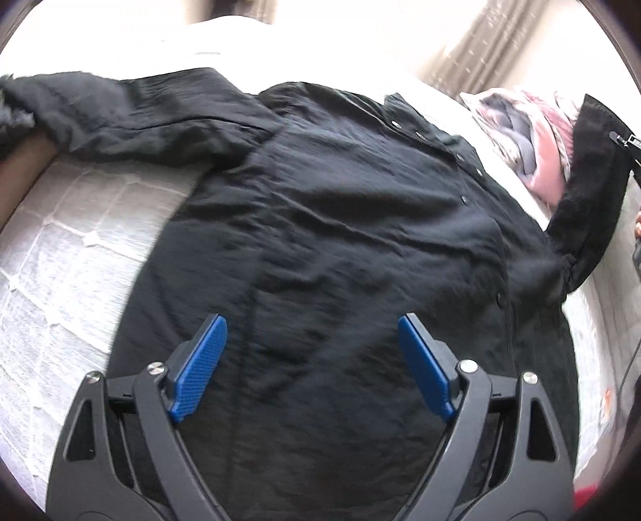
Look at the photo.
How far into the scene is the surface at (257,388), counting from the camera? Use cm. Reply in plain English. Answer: Measured from the camera, the surface at (257,388) is 11.9 centimeters away.
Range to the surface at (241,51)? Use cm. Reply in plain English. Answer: Seen from the camera, the surface at (241,51) lies at a depth of 36.3 centimeters.
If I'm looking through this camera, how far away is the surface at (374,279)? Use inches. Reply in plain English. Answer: Along the camera's viewing axis, the surface at (374,279) is 6.8 inches out.
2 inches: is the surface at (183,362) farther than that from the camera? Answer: Yes
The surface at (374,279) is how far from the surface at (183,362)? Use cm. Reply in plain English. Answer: Taking depth into account, the surface at (183,362) and the surface at (374,279) are 13.6 centimeters apart.
